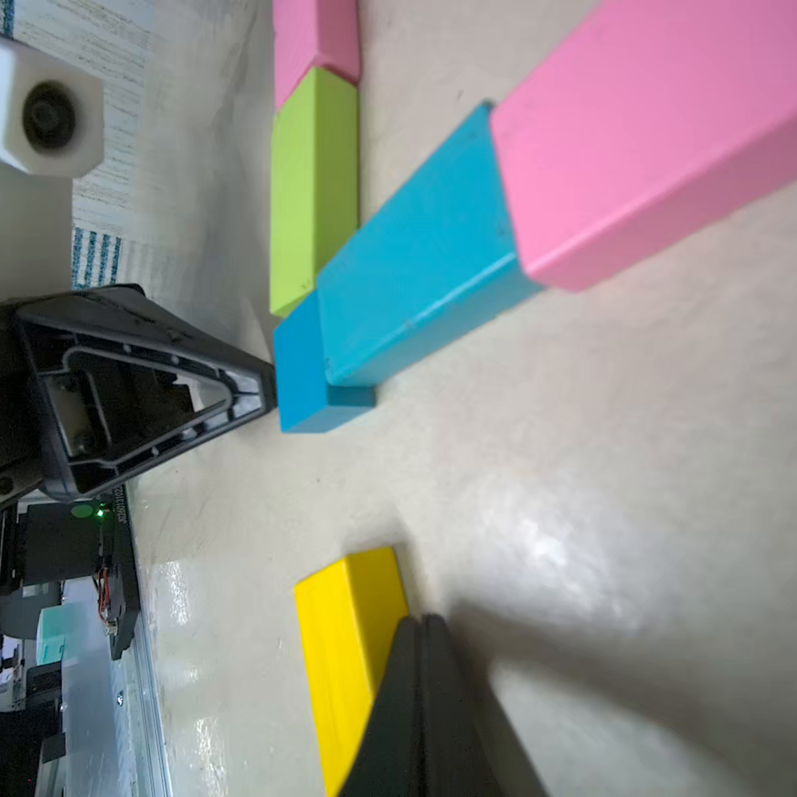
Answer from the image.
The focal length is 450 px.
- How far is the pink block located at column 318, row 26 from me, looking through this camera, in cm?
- approx. 12.4 centimetres
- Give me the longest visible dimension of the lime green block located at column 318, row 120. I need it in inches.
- approx. 2.3 inches
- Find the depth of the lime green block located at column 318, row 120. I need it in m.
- approx. 0.122 metres
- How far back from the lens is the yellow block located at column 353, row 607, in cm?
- approx. 10.0 centimetres
